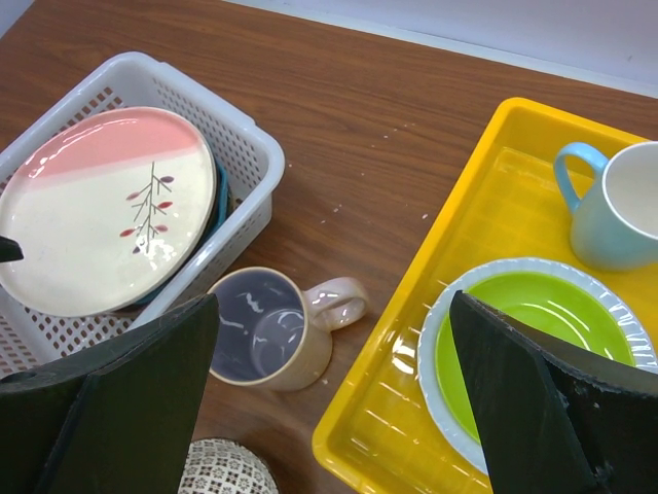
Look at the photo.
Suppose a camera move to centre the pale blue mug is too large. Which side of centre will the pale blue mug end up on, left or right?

Left.

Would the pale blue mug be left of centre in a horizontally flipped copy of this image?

Yes.

